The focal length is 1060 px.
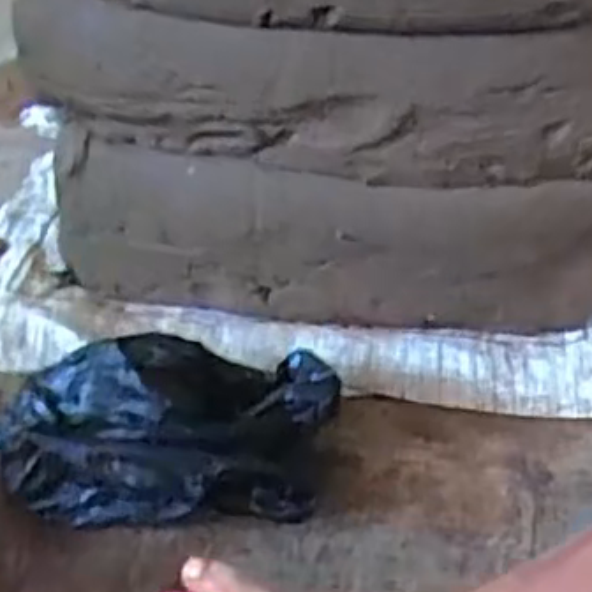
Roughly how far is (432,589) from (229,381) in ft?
0.578

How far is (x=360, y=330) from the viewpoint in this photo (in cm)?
77.2

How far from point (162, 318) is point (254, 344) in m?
0.077

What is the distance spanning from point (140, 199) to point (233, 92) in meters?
0.114

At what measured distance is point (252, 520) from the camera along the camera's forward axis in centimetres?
63.1

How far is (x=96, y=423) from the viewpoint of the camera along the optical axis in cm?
63.3

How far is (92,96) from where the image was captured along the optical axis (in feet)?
2.317

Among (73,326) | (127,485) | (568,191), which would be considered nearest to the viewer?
(127,485)

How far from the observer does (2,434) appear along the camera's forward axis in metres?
0.625

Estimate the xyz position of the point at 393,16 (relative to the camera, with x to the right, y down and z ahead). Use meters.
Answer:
(0.058, -0.166, 0.619)

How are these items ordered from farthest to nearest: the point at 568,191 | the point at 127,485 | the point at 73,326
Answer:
the point at 73,326
the point at 568,191
the point at 127,485

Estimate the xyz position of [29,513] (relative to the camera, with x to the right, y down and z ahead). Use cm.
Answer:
(-15.2, 12.4, 63.7)

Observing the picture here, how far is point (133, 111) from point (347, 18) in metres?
0.168

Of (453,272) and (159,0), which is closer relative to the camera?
(159,0)

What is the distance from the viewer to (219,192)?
0.722 meters

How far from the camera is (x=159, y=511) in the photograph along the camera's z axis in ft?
2.055

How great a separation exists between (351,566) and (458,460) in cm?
10.7

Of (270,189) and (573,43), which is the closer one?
(573,43)

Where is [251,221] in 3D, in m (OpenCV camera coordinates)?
(-0.030, -0.051, 0.718)

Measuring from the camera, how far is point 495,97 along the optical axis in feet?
2.132

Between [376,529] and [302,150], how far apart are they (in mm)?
242

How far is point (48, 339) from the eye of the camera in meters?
0.753

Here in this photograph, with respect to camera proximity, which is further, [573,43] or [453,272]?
[453,272]
